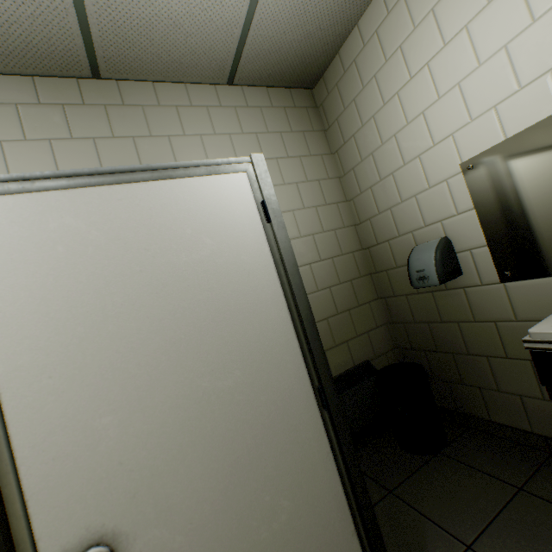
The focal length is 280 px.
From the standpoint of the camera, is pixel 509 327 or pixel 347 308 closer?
pixel 509 327

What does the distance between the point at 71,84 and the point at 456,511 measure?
3.61 metres

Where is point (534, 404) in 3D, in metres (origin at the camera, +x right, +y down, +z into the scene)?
(1.64, 0.82, 1.75)

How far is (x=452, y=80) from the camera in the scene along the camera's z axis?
170 cm

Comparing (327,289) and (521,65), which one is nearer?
(521,65)

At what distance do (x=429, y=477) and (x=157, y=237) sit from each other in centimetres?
222

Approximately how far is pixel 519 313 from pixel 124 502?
2156 millimetres

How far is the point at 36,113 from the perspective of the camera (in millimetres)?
1812

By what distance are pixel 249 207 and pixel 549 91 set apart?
5.33 feet

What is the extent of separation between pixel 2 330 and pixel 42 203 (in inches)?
13.2

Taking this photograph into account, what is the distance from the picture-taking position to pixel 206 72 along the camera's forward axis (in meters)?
2.20

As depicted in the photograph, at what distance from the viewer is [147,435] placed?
0.75 meters

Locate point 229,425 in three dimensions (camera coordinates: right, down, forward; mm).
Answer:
(-139, 452, 833)

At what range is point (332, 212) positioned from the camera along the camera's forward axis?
2.63 meters

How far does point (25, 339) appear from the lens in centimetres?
68

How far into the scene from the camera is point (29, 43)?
1631mm

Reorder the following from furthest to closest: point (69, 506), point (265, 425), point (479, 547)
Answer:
point (479, 547), point (265, 425), point (69, 506)

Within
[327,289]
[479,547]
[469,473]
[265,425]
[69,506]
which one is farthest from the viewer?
[327,289]

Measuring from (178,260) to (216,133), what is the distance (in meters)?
1.85

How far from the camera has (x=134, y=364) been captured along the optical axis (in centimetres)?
76

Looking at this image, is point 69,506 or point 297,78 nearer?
point 69,506

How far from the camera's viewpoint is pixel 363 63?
87.1 inches

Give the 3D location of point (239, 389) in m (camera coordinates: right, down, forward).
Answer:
(-0.11, 0.35, 0.86)
